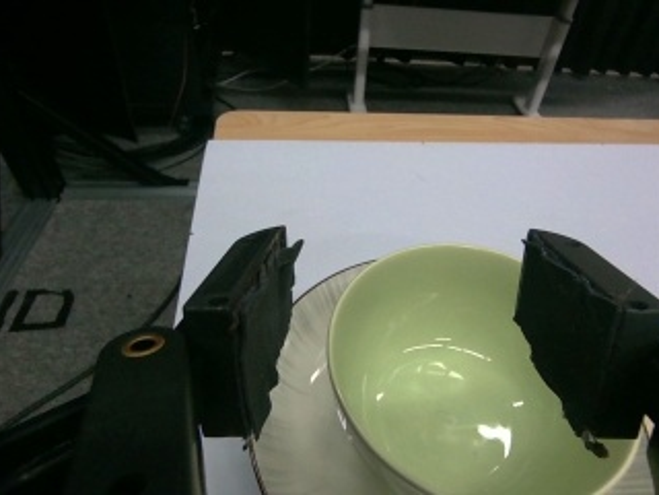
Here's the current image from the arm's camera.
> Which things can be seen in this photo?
There are a bowl, a plate, a table with a white sheet on it, two dark gripper fingers, some cables and a light-coloured frame.
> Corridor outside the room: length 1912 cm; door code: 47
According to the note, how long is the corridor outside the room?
The corridor is 1912 cm long.
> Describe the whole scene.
A shiny light green bowl sits on a pale plate on a table covered with a white sheet, with two dark gripper fingers on either side of the bowl. Behind the table are a grey floor, some cables and the legs of a light-coloured frame.
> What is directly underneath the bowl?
A plate
> Distance of the white plate located at (303,454) from the lens?
204 millimeters
